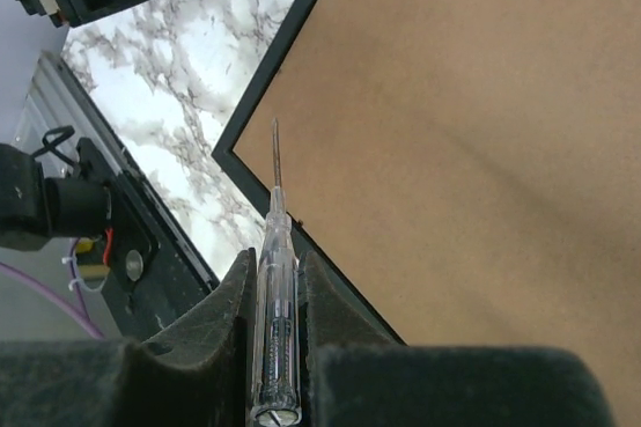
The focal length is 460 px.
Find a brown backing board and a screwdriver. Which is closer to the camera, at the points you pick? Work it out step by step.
Brown backing board: at (466, 94), depth ≈ 25.1 cm
Screwdriver: at (277, 409), depth ≈ 9.3 cm
Compare the depths: 9.3 < 25.1
Closer: screwdriver
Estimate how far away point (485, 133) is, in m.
0.24
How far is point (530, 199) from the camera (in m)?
0.23
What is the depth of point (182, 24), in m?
0.43
